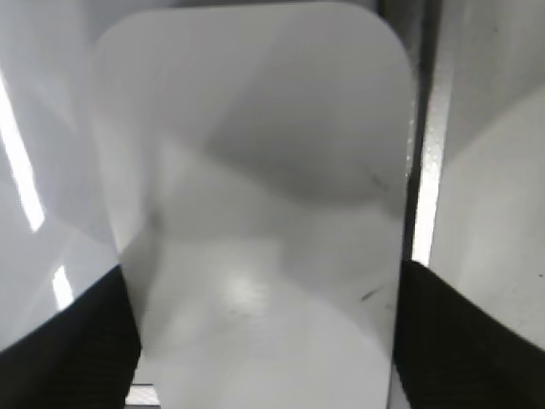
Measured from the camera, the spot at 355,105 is 8.7 cm away.
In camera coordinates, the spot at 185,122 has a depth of 8.9 cm.
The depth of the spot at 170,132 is 9.0 cm.
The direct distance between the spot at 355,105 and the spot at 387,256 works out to 3.4 cm.
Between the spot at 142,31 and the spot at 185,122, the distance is 1.7 cm.
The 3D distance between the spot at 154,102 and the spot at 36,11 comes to 4.5 cm.
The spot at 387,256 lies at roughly 10.0 cm from the camera.
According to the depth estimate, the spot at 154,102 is 8.7 cm from the camera.
